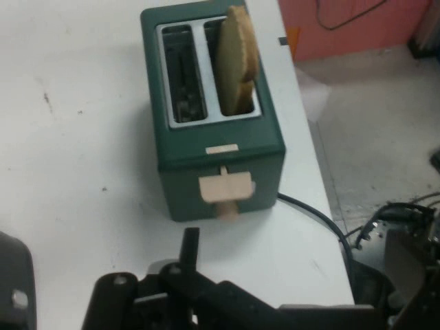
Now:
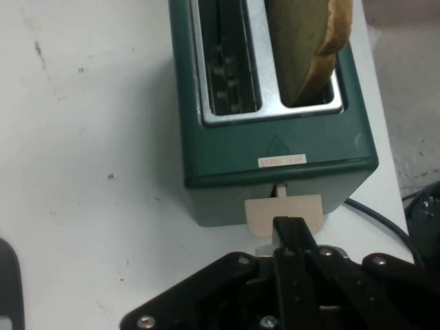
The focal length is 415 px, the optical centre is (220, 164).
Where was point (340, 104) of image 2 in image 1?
[259, 113]
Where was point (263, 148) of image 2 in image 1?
[209, 142]
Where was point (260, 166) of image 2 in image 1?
[207, 152]
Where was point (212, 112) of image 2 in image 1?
[175, 121]
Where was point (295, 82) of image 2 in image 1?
[232, 103]
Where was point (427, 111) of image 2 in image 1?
[376, 151]
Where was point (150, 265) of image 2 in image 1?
[135, 253]
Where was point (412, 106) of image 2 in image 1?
[362, 148]
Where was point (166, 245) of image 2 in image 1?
[147, 238]
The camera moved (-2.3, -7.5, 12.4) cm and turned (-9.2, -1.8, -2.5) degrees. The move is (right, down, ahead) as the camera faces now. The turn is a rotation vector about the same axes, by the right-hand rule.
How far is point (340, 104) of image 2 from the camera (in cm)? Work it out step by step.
In image 1: (259, 113)
Lens distortion: small
With the camera's turn undone = (259, 113) rotated by (9.2, 1.8, 2.5) degrees = (278, 45)
Parallax in x = 278 - 340 = -62 px
Pixels from centre = 278 - 220 = 58 px
Depth = (focal length * move right - pixels from centre * move ahead) / parallax = (415 * (-2.3) - 58 * 12.4) / (-62) = (-954.5 - 719.2) / (-62) = -1673.7 / (-62) = 27.0 cm
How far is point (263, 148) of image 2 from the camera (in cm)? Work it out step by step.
In image 1: (209, 142)
Lens distortion: small
With the camera's turn undone = (209, 142) rotated by (9.2, 1.8, 2.5) degrees = (224, 74)
Parallax in y = 74 - 148 = -74 px
Pixels from centre = 74 - 164 = -90 px
Depth = (focal length * move down - pixels from centre * move ahead) / parallax = (415 * (-7.5) - (-90) * 12.4) / (-74) = (-3112.5 - (-1116)) / (-74) = -1996.5 / (-74) = 27.0 cm
